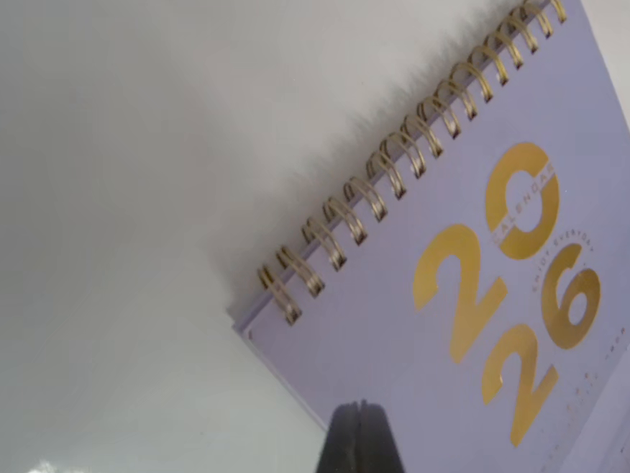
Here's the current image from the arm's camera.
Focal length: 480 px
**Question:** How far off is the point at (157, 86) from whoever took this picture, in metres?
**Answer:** 0.107 metres

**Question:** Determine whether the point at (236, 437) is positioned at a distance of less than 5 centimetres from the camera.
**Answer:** no

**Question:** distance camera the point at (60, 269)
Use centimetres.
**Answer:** 10.9 centimetres

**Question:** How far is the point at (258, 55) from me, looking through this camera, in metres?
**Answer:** 0.116 metres

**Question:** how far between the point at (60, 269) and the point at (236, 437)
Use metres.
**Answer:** 0.059 metres

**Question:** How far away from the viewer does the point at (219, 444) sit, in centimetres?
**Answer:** 13.3 centimetres

